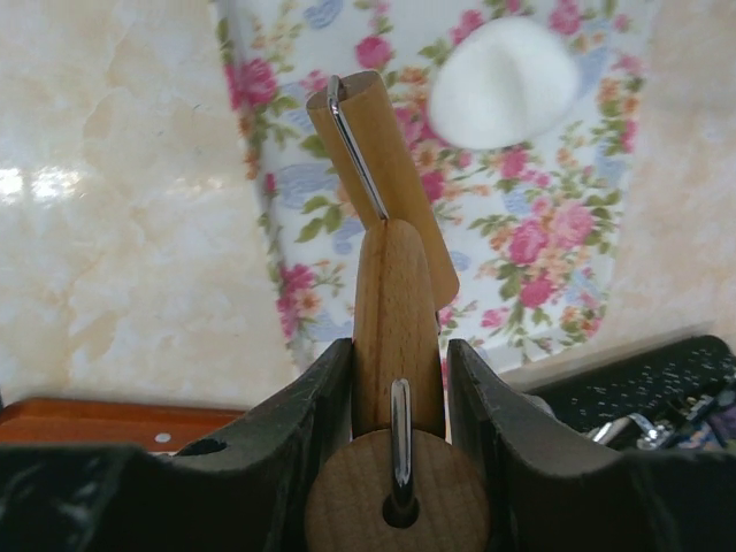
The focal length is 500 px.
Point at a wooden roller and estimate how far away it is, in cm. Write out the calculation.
Location: (396, 339)
Edges: (354, 327), (435, 327)
Apparent size = 435 - 354 = 81 px
Real size: about 2.2 cm
Depth = focal length * real size / apparent size = 500 * 2.2 / 81 = 13.6 cm
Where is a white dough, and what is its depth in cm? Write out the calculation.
Location: (505, 89)
Edges: (438, 135), (561, 43)
Apparent size = sqrt((561 - 438)^2 + (135 - 43)^2) = 154 px
Real size: about 8.1 cm
Depth = focal length * real size / apparent size = 500 * 8.1 / 154 = 26.3 cm
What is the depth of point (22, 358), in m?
0.229
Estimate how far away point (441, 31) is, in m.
0.229
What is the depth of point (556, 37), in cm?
25.3
